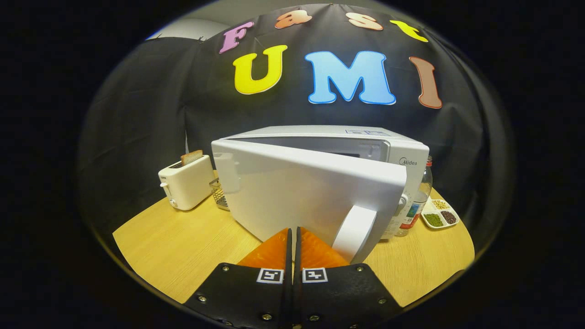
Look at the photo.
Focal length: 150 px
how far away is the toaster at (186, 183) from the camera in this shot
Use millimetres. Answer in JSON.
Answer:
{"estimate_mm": 399}
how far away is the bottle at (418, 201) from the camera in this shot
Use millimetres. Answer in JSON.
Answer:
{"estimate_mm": 216}
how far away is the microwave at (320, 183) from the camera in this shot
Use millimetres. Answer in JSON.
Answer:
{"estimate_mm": 124}
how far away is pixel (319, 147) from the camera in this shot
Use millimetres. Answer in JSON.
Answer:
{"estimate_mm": 220}
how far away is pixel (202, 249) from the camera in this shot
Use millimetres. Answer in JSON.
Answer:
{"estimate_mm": 259}
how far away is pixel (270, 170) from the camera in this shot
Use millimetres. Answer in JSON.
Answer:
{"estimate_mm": 160}
